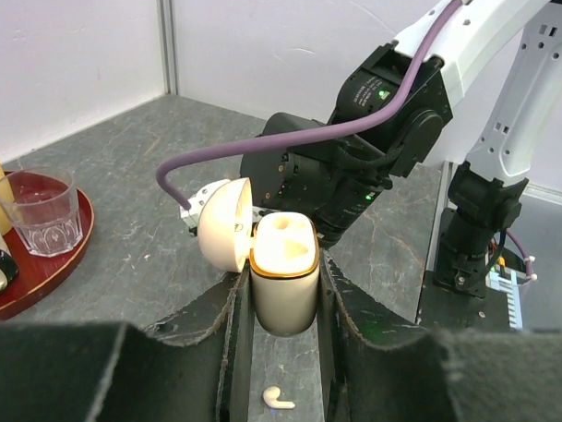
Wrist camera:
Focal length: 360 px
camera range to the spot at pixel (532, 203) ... 69.1 cm.
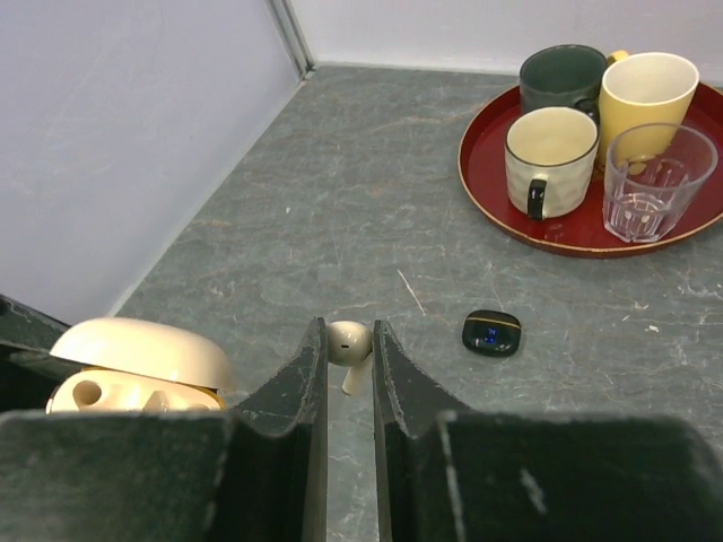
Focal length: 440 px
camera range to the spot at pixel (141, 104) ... 63.1 cm.
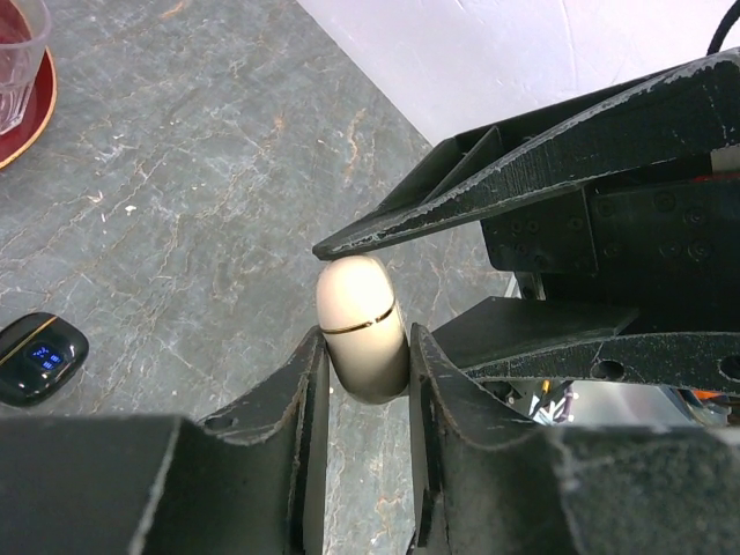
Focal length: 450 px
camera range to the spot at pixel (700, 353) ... 12.8 cm.
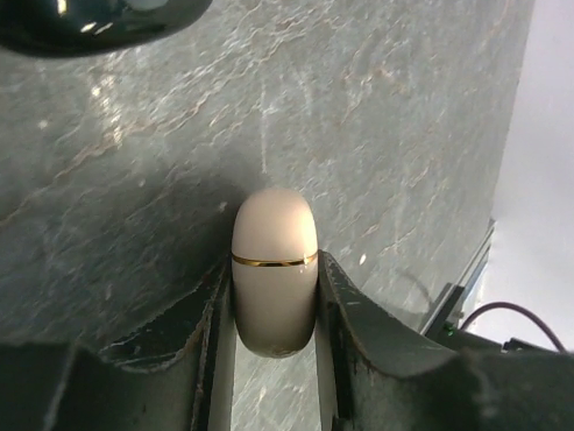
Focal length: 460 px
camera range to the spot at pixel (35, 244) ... 9.4 cm.
